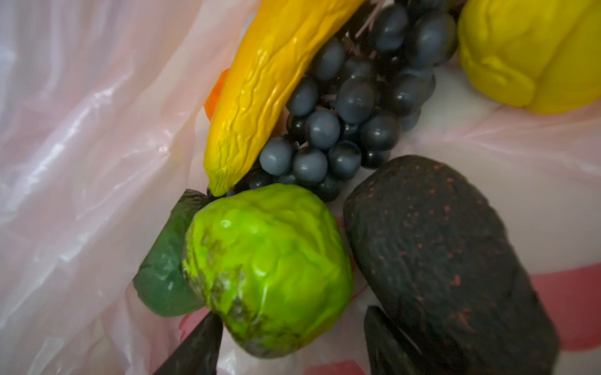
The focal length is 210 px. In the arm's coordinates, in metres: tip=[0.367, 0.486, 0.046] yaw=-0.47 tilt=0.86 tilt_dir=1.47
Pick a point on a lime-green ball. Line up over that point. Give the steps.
Lime-green ball: pixel (268, 271)
Where the gripper would land: (296, 315)
Gap right in the image ≈ 0.002 m
Gap up in the image ≈ 0.018 m
Image right, in the arm's axes = (cos(yaw), sin(yaw)) = (cos(-0.47), sin(-0.47)) = (0.892, -0.453)
Image up, in the arm's axes = (-sin(yaw), cos(yaw)) = (0.453, 0.892)
Move = gap right × image right + gap up × image up = 0.002 × (0.892, -0.453) + 0.018 × (0.453, 0.892) = (0.010, 0.015) m
Goal = tip + move = (0.367, 0.486) + (0.010, 0.015) = (0.377, 0.501) m
Length of the move = √(0.010² + 0.015²) = 0.018 m
Lined up before the move (within 0.02 m)? 0.018 < 0.02, so yes
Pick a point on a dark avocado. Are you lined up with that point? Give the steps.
Dark avocado: pixel (439, 264)
Where the gripper would land: (296, 315)
Gap right in the image ≈ 0.056 m
Gap up in the image ≈ 0.020 m
Image right, in the arm's axes = (cos(yaw), sin(yaw)) = (cos(-0.47), sin(-0.47)) = (0.892, -0.453)
Image up, in the arm's axes = (-sin(yaw), cos(yaw)) = (0.453, 0.892)
Move = gap right × image right + gap up × image up = 0.056 × (0.892, -0.453) + 0.020 × (0.453, 0.892) = (0.059, -0.008) m
Goal = tip + move = (0.367, 0.486) + (0.059, -0.008) = (0.426, 0.478) m
Length of the move = √(0.059² + (-0.008)²) = 0.060 m
Lined up (within 0.02 m)? 0.060 ≥ 0.02, so no
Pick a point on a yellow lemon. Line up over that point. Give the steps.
Yellow lemon: pixel (529, 43)
Where the gripper would land: (296, 315)
Gap right in the image ≈ 0.097 m
Gap up in the image ≈ 0.093 m
Image right, in the arm's axes = (cos(yaw), sin(yaw)) = (cos(-0.47), sin(-0.47)) = (0.892, -0.453)
Image up, in the arm's axes = (-sin(yaw), cos(yaw)) = (0.453, 0.892)
Move = gap right × image right + gap up × image up = 0.097 × (0.892, -0.453) + 0.093 × (0.453, 0.892) = (0.129, 0.039) m
Goal = tip + move = (0.367, 0.486) + (0.129, 0.039) = (0.496, 0.525) m
Length of the move = √(0.129² + 0.039²) = 0.135 m
Lined up before the move (within 0.02 m)? 0.135 ≥ 0.02, so no
